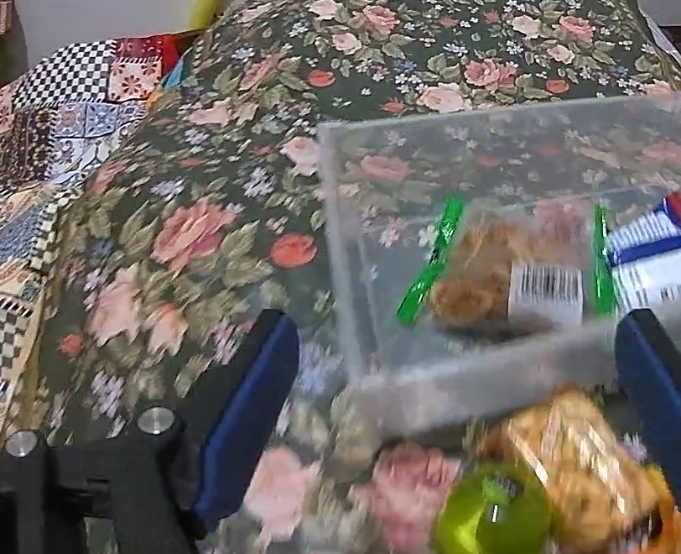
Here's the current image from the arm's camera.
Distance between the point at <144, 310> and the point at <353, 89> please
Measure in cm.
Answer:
I'd say 32.2 centimetres.
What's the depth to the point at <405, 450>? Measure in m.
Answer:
Estimated at 0.244 metres.
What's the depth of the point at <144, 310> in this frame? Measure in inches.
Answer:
Approximately 12.5 inches.
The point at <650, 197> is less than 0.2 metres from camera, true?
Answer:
no
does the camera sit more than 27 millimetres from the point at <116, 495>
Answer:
yes
